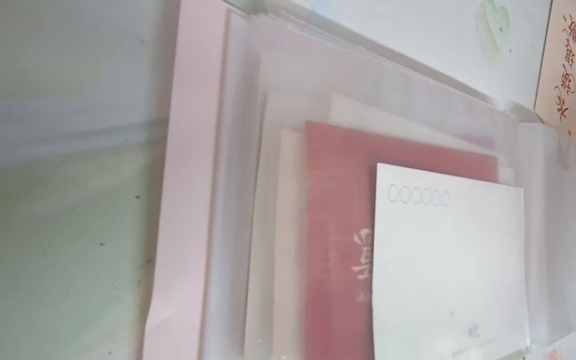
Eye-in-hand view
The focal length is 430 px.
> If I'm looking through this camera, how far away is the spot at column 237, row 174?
6.7 in
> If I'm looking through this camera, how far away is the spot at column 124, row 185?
5.9 in
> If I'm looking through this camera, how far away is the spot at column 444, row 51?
9.9 in
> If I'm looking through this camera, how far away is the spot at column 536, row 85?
12.5 in
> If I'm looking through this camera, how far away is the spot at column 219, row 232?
6.4 in
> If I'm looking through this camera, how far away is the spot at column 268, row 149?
7.0 in
